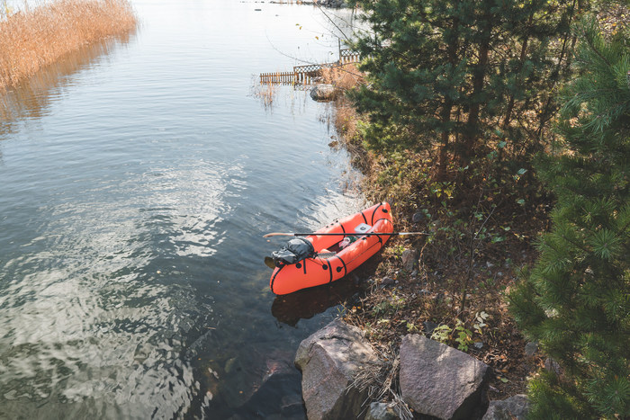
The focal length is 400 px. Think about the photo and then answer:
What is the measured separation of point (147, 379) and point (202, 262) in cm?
264

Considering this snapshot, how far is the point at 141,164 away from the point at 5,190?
3.14m

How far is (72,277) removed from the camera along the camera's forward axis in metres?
6.96

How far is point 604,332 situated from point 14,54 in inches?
851

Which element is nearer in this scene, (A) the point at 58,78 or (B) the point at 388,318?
(B) the point at 388,318

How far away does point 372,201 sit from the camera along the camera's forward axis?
955 centimetres

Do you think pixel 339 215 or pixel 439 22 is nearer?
pixel 439 22

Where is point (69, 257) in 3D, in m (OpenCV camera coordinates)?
(-4.58, 0.89, 7.40)

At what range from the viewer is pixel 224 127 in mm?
14203

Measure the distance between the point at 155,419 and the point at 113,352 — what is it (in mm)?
1354

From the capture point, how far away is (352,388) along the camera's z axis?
463 centimetres

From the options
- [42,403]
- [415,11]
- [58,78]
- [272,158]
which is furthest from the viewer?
[58,78]

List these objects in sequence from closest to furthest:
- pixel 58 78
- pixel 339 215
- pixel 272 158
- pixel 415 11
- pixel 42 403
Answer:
pixel 42 403 < pixel 415 11 < pixel 339 215 < pixel 272 158 < pixel 58 78

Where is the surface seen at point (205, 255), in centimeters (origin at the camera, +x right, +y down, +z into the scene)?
(-215, 90, 780)

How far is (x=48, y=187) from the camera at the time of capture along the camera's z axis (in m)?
9.77

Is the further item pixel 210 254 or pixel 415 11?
pixel 210 254

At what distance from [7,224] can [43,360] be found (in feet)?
13.9

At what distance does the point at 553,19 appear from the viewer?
234 inches

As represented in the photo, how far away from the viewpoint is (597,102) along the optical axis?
6.97ft

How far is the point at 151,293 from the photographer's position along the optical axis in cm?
675

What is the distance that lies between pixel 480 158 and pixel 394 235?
6.99 feet

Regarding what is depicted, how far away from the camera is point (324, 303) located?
6.91m

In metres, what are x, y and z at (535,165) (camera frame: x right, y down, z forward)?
(1.69, -0.35, 3.05)
